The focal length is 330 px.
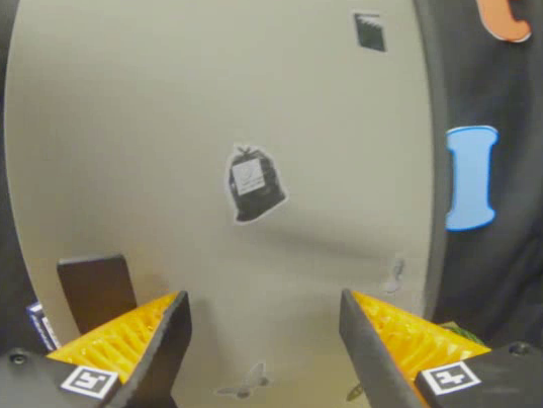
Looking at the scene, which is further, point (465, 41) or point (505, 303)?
point (505, 303)

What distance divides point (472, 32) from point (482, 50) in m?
0.058

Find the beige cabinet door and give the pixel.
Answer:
[216, 121]

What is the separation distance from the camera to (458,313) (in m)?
0.862

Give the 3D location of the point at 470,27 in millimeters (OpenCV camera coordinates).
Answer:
(517, -498, 620)

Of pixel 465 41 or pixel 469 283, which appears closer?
pixel 465 41

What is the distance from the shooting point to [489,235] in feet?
2.519

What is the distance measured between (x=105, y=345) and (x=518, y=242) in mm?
1001

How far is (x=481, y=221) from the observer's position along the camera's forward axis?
0.763 meters

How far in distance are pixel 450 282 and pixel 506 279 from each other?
0.643 ft

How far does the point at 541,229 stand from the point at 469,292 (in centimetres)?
30.2

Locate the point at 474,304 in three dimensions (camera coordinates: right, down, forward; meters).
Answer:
(0.616, 0.375, 0.841)

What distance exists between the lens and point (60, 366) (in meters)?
0.071

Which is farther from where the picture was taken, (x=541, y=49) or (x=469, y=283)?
(x=469, y=283)

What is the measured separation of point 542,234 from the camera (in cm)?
73.0

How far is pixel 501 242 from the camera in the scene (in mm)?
764

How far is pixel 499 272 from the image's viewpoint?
792 mm

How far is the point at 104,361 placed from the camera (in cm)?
8.6
